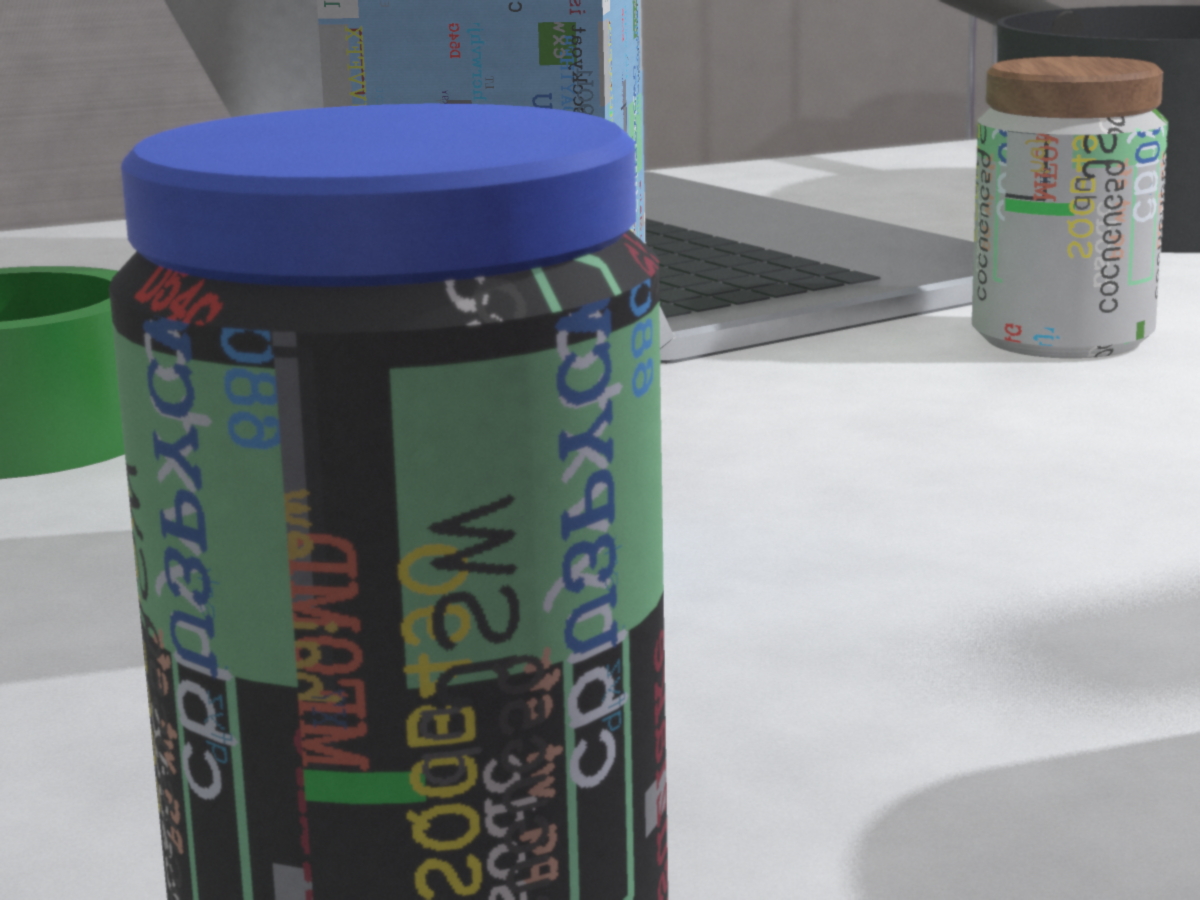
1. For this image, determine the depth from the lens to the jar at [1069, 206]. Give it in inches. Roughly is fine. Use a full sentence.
Measured from the camera, the jar at [1069, 206] is 29 inches away.
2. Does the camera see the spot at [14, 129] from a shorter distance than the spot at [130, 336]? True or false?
false
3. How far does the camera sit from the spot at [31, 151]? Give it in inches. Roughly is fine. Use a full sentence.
The photo places the spot at [31, 151] at a depth of 104 inches.
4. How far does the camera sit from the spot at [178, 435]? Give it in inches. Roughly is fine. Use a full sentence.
In camera coordinates, the spot at [178, 435] has a depth of 11 inches.
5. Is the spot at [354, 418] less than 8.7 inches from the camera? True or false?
false
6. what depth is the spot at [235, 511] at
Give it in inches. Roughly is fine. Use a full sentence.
The estimated depth of the spot at [235, 511] from the camera is 11 inches.
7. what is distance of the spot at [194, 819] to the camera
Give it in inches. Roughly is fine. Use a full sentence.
The camera sees the spot at [194, 819] at a depth of 12 inches.
